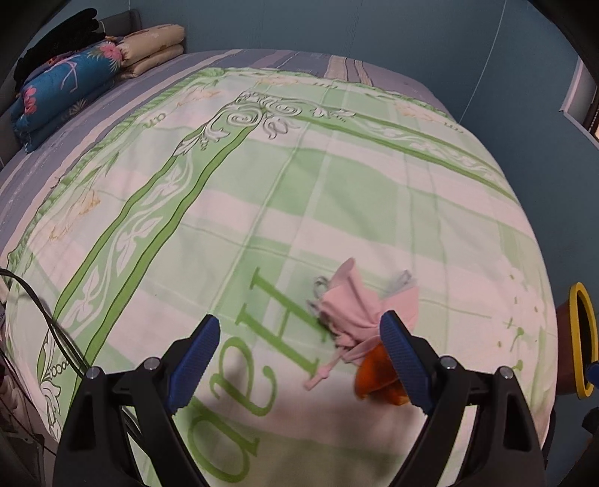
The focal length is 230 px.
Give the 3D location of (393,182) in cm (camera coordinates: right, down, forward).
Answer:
(12.9, -10.0, 28.8)

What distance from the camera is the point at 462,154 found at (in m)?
0.35

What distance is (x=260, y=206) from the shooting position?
242 mm

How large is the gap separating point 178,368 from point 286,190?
8.81 inches

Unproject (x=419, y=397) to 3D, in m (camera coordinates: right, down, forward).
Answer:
(0.044, 0.053, 0.065)

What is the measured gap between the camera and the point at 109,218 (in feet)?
0.69

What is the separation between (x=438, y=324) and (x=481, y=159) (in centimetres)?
42.2

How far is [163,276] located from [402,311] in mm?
214

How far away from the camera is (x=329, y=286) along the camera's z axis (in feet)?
0.56

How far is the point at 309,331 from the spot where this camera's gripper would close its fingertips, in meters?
0.05

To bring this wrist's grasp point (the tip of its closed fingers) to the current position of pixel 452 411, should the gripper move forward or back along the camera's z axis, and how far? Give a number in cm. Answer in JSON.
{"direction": "back", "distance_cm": 8.6}

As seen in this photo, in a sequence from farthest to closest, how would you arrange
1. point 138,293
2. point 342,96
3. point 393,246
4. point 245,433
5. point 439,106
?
point 439,106
point 342,96
point 393,246
point 138,293
point 245,433

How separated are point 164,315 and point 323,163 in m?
0.26

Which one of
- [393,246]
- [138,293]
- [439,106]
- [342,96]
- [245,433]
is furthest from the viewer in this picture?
[439,106]

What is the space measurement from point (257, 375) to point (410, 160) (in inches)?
14.43

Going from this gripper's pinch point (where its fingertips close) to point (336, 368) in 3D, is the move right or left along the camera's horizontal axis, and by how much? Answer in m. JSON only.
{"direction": "right", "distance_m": 0.028}

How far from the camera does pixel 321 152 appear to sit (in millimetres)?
301

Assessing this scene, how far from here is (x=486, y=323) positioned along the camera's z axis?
0.600 feet

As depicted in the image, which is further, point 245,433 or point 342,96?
point 342,96

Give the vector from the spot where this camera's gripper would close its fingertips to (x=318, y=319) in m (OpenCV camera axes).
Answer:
(0.015, 0.017, 0.049)

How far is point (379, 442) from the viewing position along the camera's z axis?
12.4 centimetres

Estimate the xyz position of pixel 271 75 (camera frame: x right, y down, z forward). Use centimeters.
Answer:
(-7.8, -49.9, 49.6)

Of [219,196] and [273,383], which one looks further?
[219,196]

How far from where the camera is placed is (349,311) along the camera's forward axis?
0.511 ft

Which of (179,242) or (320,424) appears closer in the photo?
(320,424)

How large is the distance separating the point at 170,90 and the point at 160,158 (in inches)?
13.94

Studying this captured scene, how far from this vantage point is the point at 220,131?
31.6cm
